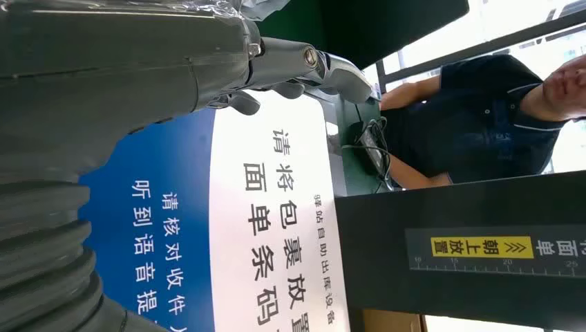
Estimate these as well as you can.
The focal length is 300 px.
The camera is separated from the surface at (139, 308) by 181 mm.
